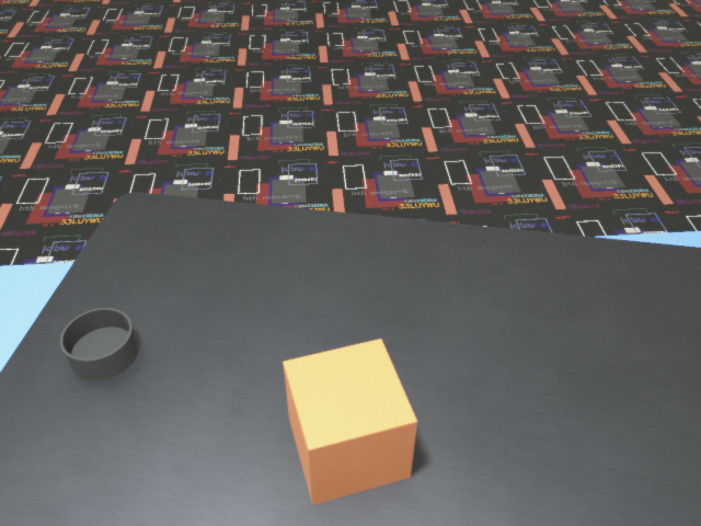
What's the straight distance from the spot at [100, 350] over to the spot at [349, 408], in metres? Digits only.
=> 0.181
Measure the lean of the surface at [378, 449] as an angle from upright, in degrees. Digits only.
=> 0
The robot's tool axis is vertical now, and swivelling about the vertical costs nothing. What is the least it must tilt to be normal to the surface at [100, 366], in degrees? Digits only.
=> 90
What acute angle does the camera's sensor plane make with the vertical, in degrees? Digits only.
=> 43
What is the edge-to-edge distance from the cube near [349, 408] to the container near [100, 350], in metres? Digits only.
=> 0.107
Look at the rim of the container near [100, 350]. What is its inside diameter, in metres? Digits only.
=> 0.039
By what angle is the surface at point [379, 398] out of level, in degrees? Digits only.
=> 0
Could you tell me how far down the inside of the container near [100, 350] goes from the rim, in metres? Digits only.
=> 0.016
